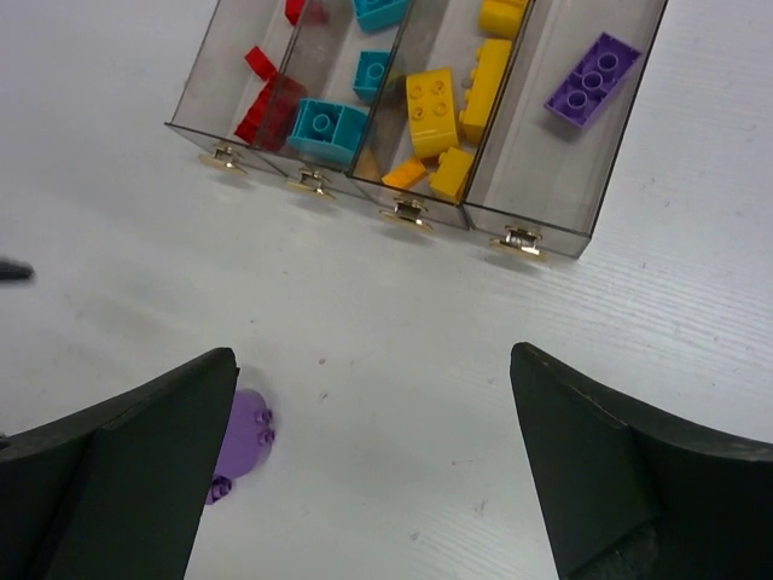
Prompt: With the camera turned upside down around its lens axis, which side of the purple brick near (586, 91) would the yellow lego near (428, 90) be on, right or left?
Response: Right

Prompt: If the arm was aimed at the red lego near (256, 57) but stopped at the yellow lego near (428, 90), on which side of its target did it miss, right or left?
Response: Right

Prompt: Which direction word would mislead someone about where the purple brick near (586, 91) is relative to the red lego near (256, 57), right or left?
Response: Left

